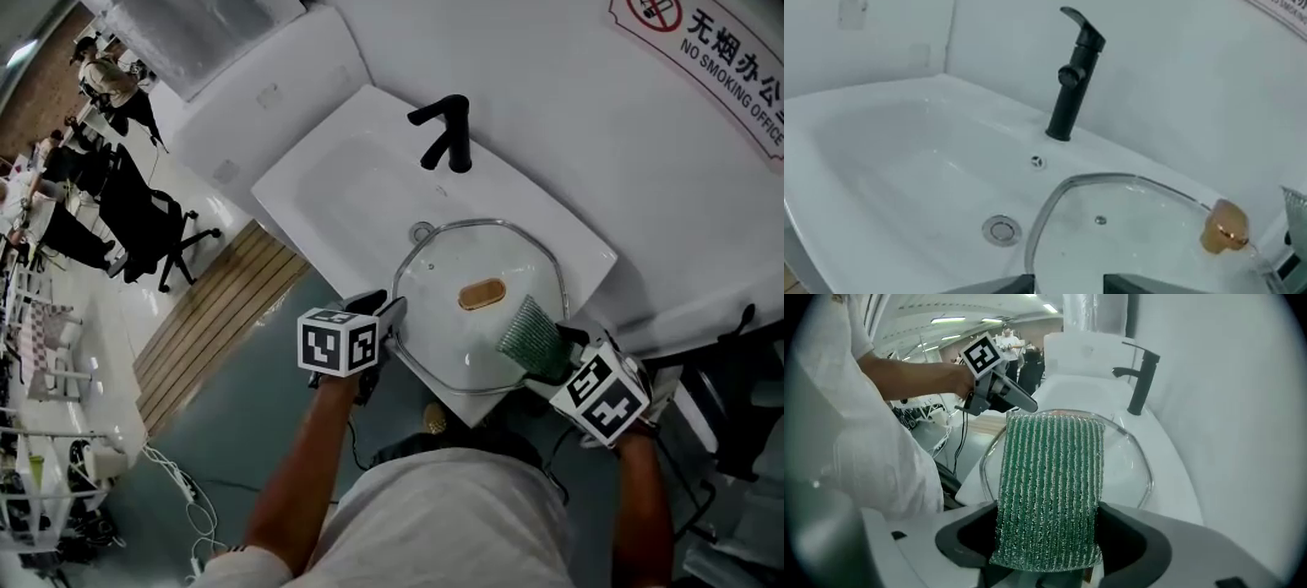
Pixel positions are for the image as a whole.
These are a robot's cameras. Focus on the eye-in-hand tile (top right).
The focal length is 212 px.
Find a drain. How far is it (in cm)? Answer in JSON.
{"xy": [1000, 228], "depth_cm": 32.7}
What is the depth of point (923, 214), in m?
0.288
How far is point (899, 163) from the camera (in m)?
0.329
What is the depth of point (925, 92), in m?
0.376
